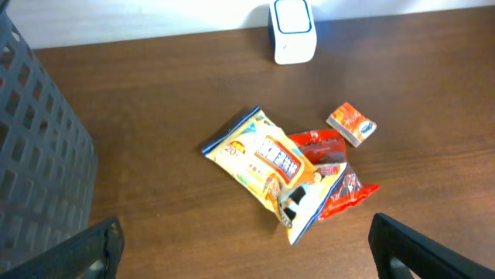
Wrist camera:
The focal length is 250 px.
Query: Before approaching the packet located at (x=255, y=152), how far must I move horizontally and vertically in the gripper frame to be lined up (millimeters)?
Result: right 12; down 123
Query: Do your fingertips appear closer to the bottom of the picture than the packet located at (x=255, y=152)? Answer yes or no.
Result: yes
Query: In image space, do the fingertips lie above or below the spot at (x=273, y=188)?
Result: below
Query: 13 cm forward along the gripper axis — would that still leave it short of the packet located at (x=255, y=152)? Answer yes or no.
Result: yes
